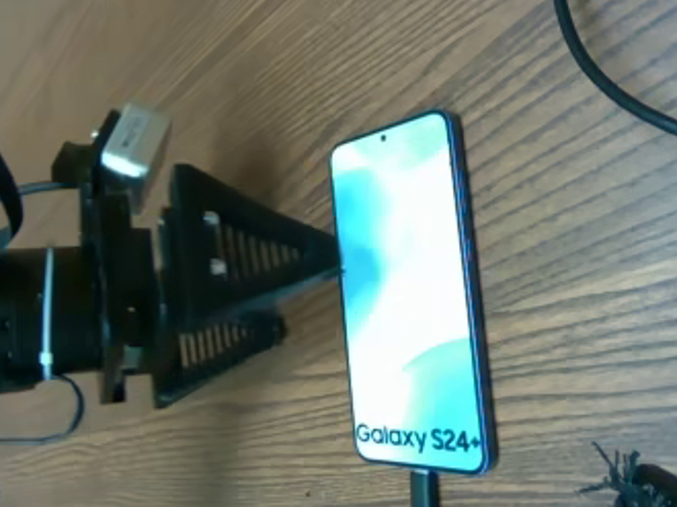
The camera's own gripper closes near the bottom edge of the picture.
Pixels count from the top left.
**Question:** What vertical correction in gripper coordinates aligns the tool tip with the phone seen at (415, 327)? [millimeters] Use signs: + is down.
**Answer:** 85

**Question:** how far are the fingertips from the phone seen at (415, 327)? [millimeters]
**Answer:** 214

